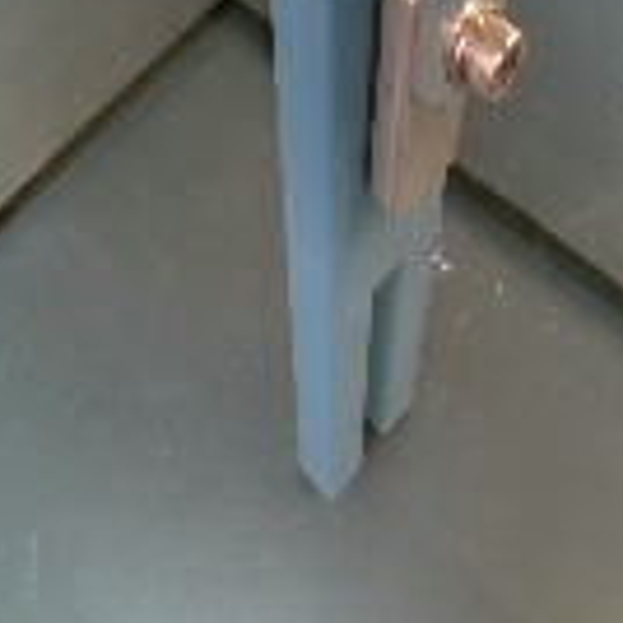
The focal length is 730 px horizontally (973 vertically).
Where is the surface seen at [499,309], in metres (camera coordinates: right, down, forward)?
(0.067, -0.001, 0.259)

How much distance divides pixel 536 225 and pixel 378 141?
0.134 metres

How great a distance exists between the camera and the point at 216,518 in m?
0.230

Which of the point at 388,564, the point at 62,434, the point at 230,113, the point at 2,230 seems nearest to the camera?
the point at 388,564

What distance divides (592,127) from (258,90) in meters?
0.136

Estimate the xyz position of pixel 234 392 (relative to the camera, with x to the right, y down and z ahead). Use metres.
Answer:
(-0.026, 0.021, 0.248)

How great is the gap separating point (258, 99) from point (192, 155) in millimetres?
34

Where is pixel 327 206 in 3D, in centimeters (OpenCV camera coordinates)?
(0.3, -1.7, 15.5)

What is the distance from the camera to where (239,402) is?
0.247 m

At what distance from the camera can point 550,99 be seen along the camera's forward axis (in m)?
0.256

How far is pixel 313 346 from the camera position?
18.5 cm

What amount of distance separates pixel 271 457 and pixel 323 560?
0.030 meters

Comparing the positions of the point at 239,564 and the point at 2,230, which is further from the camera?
the point at 2,230

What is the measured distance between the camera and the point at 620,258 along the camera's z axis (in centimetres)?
24.7

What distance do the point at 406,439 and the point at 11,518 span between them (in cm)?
12.7

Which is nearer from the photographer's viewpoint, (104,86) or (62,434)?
(62,434)

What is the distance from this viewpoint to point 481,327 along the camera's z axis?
25.6 cm

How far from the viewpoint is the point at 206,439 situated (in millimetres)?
242

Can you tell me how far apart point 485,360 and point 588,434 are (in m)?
0.037

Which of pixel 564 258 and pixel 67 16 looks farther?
pixel 67 16

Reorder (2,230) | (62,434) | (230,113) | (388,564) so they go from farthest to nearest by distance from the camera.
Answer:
(230,113)
(2,230)
(62,434)
(388,564)

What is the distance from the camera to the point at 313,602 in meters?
0.218

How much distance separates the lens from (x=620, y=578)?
0.218 metres
